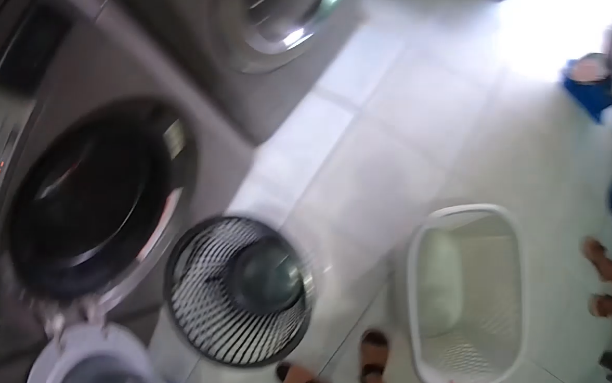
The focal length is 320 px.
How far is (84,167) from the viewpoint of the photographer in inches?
33.54

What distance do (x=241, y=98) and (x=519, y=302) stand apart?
0.897 metres

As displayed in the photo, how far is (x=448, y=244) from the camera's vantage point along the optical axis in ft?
3.246

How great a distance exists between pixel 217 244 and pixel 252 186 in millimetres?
306

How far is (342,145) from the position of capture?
1.133m

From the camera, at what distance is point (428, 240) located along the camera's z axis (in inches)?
38.96

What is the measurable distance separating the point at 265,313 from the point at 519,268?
811 millimetres

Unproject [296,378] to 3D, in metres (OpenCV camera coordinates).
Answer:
(-0.040, 0.645, 0.977)

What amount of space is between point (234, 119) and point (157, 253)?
0.435 meters

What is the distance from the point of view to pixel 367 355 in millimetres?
985

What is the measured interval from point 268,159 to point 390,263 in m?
0.567

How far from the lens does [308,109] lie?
45.23 inches

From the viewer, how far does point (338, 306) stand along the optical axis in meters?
1.079

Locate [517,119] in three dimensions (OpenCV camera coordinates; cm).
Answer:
(80.8, -30.5, 102.7)

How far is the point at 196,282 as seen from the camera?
86.9 cm

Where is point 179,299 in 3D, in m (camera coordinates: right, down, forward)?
(-0.341, 0.279, 0.775)

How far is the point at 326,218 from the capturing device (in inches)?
43.76
